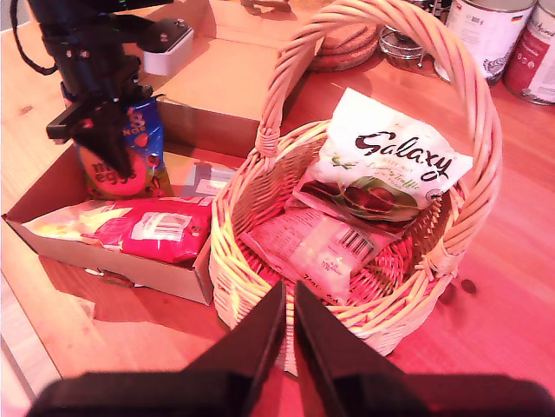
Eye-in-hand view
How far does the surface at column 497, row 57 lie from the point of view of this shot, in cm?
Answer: around 54.5 centimetres
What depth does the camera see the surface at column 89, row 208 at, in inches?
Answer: around 15.5 inches
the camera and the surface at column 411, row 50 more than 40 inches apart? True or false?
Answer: false
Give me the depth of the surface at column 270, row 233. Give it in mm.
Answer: around 367 millimetres
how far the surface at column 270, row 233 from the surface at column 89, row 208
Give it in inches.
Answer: around 7.2 inches
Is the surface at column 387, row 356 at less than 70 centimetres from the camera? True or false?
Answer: true
